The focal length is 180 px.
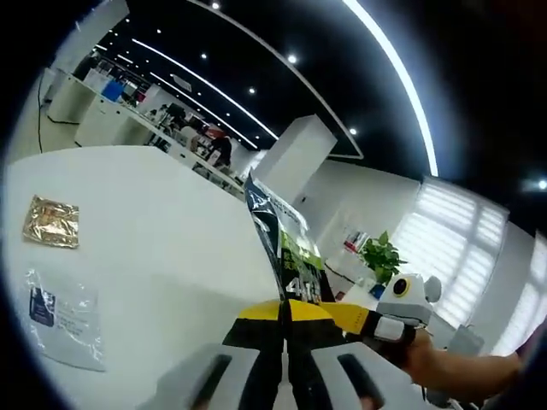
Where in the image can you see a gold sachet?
(53, 222)

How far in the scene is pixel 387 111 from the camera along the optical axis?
5.810 feet

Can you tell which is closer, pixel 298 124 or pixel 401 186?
pixel 401 186

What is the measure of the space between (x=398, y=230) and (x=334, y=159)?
229.8 cm

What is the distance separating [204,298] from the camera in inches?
5.61

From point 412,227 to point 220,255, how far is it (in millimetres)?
2644

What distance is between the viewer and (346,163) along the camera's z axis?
3560mm

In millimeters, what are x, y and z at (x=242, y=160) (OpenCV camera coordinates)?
(-1081, -1534, 4787)

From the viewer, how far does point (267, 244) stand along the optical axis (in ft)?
0.390

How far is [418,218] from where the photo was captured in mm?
2038

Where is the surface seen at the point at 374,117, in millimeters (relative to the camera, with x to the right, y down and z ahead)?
(1321, -1385, 2036)

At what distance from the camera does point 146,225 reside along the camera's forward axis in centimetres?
17.0

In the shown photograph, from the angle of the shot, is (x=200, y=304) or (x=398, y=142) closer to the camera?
(x=200, y=304)

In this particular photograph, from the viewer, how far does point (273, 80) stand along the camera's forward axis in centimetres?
265.1

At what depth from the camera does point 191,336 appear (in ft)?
0.303

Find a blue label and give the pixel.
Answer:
(42, 307)

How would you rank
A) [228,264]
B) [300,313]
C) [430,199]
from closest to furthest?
[300,313], [228,264], [430,199]

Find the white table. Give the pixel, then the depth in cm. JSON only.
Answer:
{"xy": [155, 222], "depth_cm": 19.0}

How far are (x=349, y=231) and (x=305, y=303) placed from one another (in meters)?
0.196

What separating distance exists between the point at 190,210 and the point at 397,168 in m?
3.227
